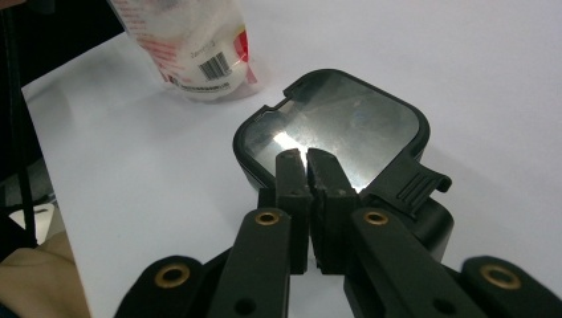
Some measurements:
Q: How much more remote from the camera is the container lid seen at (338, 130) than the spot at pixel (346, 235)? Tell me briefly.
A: Roughly 6.5cm farther from the camera.
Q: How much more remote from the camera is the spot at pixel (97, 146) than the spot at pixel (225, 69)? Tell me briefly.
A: Roughly 4.3cm farther from the camera.
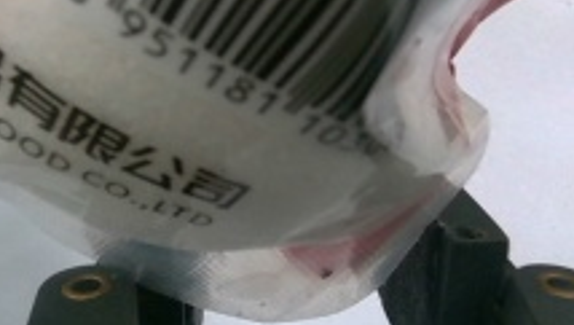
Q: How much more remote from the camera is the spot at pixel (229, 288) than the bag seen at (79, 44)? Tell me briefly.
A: Roughly 2.4cm farther from the camera.
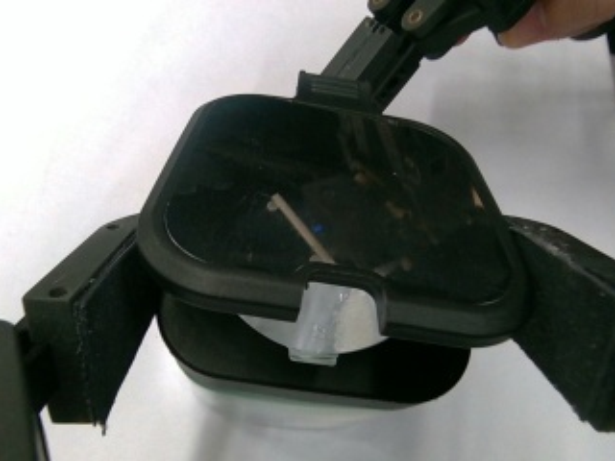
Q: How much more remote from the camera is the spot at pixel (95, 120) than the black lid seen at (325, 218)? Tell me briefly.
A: Roughly 13.3cm farther from the camera.
